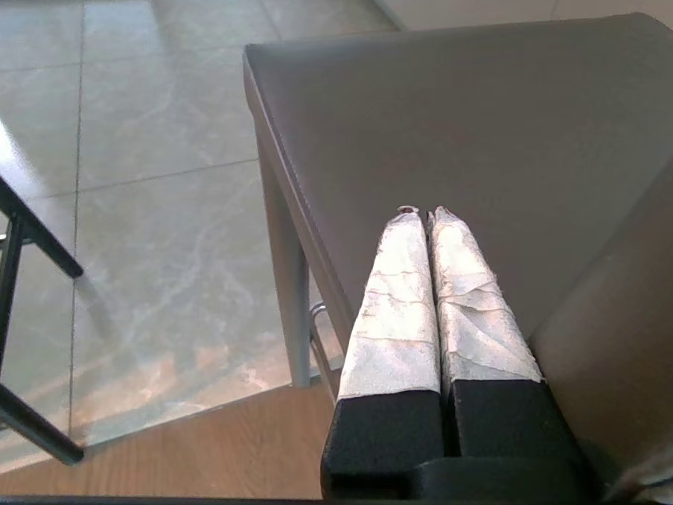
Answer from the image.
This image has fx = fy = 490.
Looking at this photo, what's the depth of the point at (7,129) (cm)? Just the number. 130.4
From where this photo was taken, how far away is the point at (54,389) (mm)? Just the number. 827
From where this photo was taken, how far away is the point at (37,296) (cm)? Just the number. 95.3
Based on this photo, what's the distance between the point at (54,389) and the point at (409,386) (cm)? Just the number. 90.3
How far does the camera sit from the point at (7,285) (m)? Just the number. 0.733
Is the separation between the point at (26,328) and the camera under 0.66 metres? no
